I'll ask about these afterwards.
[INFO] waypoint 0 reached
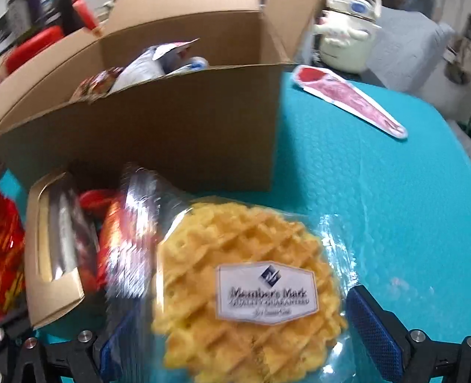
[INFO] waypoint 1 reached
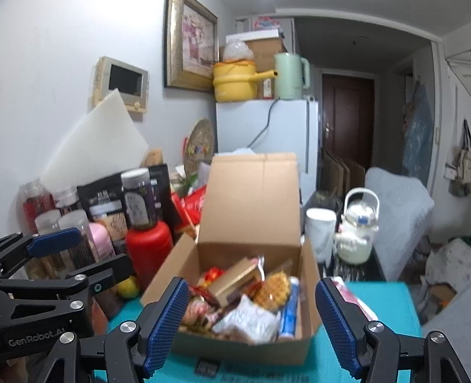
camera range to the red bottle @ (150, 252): 42.0 cm
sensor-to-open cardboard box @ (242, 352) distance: 27.1 cm
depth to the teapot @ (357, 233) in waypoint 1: 49.6 cm
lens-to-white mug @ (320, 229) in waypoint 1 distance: 53.0 cm
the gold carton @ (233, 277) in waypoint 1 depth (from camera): 39.3 cm
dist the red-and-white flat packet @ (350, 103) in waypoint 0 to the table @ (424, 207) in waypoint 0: 14.1 cm
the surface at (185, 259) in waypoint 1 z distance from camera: 43.9 cm
